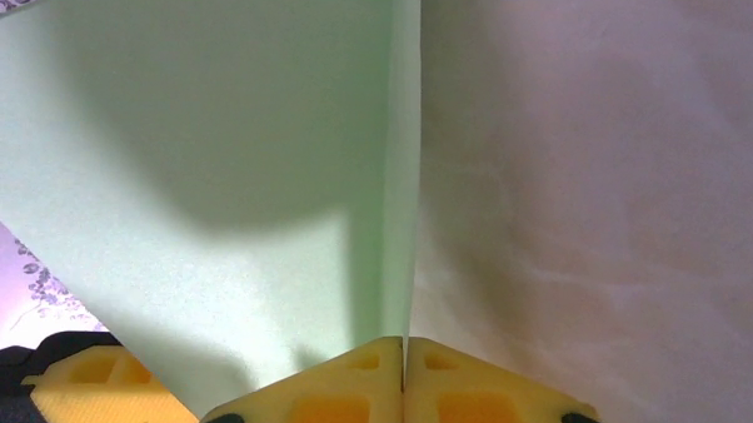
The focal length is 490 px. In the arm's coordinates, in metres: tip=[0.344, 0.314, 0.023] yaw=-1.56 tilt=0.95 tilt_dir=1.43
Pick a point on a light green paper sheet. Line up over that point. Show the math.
Light green paper sheet: pixel (209, 103)
Spot straight below the gripper: (450, 339)
Error right in the image ≈ -0.028 m
Error up in the image ≈ 0.047 m
Image right, in the arm's axes = (cos(yaw), sin(yaw)) = (cos(-1.56), sin(-1.56)) = (0.011, -1.000)
Image up, in the arm's axes = (-sin(yaw), cos(yaw)) = (1.000, 0.011)
Move = error right · image right + error up · image up = -0.028 · (0.011, -1.000) + 0.047 · (1.000, 0.011) = (0.047, 0.029) m
Goal = tip + move = (0.344, 0.314) + (0.047, 0.029) = (0.391, 0.343) m
Distance to move = √(0.047² + 0.029²) = 0.055 m
Lined up already (within 0.02 m)? 0.055 ≥ 0.02, so no
